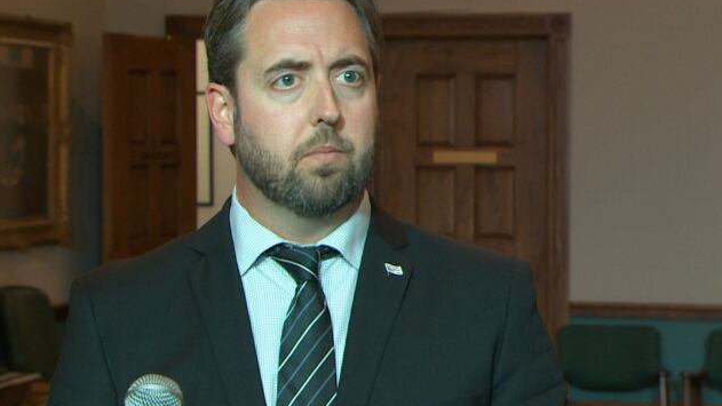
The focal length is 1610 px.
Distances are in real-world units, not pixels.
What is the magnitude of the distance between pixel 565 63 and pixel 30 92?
9.27 ft

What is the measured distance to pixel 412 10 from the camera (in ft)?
28.7

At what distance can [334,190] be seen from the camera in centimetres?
188

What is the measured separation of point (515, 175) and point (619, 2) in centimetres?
110

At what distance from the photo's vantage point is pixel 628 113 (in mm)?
8616

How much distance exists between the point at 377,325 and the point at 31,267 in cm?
639

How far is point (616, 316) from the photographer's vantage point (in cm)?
861

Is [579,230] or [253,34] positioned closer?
[253,34]

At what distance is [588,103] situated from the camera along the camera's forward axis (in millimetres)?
8638

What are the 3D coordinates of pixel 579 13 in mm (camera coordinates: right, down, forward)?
(1166, -1014, 8575)

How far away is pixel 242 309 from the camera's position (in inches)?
76.3

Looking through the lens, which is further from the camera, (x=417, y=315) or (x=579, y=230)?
(x=579, y=230)

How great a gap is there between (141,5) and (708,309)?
3.55 m

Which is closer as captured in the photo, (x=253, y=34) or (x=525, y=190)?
(x=253, y=34)

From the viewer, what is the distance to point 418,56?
889 centimetres

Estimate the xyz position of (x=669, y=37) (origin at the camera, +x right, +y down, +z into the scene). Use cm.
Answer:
(164, -88, 854)

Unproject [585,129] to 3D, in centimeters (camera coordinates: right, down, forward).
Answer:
(121, -39, 865)

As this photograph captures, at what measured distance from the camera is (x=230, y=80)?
6.51ft

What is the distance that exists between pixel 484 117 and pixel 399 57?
0.57m

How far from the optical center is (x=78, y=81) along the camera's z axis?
28.4ft

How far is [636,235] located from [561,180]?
50 cm
